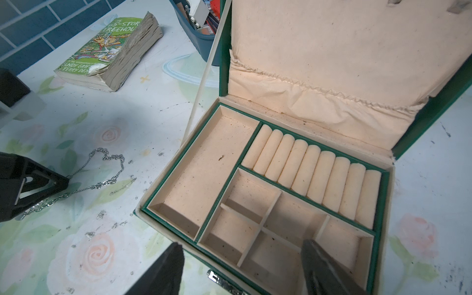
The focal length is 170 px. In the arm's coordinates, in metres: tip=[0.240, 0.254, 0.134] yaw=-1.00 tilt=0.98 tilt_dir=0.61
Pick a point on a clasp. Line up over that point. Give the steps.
Clasp: at (222, 278)
Going straight down, the gripper lands at: (243, 249)
Error right in the image ≈ -0.020 m
Error up in the image ≈ -0.022 m
Image right, in the arm's axes = (cos(yaw), sin(yaw)) = (cos(-1.00), sin(-1.00)) = (0.540, -0.841)
Image up, in the arm's axes = (-sin(yaw), cos(yaw)) = (0.841, 0.540)
Move = error right · image right + error up · image up = -0.020 · (0.540, -0.841) + (-0.022) · (0.841, 0.540) = (-0.029, 0.005) m
New position = tip + move = (0.240, 0.254) + (-0.029, 0.005) = (0.211, 0.259) m
Length of the move = √((-0.029)² + 0.005²) = 0.029 m
Lined up before the move (within 0.02 m)? 0.029 ≥ 0.02, so no
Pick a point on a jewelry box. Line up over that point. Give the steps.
Jewelry box: at (204, 173)
Going straight down, the gripper lands at: (243, 249)
Error right in the image ≈ -0.047 m
Error up in the image ≈ 0.077 m
Image right, in the arm's axes = (cos(yaw), sin(yaw)) = (cos(-1.00), sin(-1.00)) = (0.540, -0.841)
Image up, in the arm's axes = (-sin(yaw), cos(yaw)) = (0.841, 0.540)
Move = error right · image right + error up · image up = -0.047 · (0.540, -0.841) + 0.077 · (0.841, 0.540) = (0.039, 0.081) m
New position = tip + move = (0.240, 0.254) + (0.039, 0.081) = (0.279, 0.335) m
Length of the move = √(0.039² + 0.081²) = 0.090 m
Lined up before the move (within 0.02 m)? 0.090 ≥ 0.02, so no
